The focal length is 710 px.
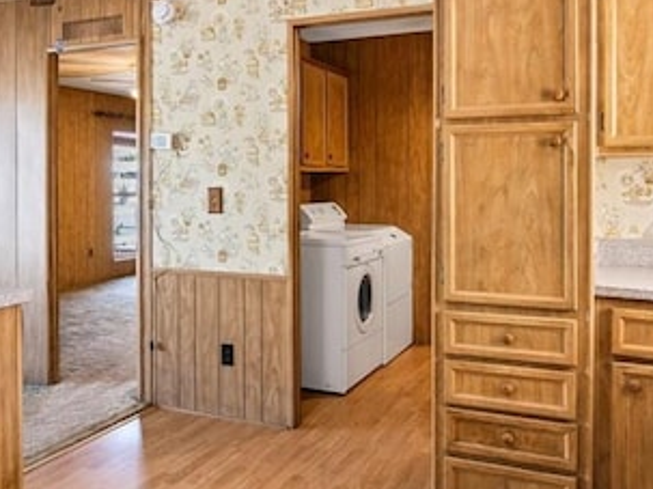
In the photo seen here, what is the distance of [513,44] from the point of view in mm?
2455

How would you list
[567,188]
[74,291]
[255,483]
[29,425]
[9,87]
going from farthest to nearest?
[74,291] → [9,87] → [29,425] → [255,483] → [567,188]

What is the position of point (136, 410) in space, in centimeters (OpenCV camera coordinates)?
(-107, 93, 398)

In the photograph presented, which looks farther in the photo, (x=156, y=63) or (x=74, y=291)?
(x=74, y=291)

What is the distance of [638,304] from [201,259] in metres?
2.33

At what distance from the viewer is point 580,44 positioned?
236 cm

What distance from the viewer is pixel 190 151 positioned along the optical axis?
3930 millimetres

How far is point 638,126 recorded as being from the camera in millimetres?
2602

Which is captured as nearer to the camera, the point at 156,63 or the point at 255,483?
the point at 255,483

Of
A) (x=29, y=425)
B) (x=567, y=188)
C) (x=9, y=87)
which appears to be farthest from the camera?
(x=9, y=87)

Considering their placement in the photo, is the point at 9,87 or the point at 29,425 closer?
the point at 29,425

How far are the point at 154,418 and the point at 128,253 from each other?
20.1 feet

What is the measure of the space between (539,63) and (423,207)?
3.06 meters

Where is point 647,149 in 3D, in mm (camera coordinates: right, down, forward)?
(1155, -344, 2599)

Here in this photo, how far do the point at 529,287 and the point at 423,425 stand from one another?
1.58 m

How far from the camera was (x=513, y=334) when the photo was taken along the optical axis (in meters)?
2.52

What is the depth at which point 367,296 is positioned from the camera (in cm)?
461

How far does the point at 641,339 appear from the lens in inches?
94.6

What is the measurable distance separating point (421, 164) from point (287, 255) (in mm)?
2023

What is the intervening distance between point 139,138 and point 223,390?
1511 millimetres

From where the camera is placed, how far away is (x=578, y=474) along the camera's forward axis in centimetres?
247

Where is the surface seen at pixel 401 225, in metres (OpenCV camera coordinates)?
(0.58, -0.15, 5.53)

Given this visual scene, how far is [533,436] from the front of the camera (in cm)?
252
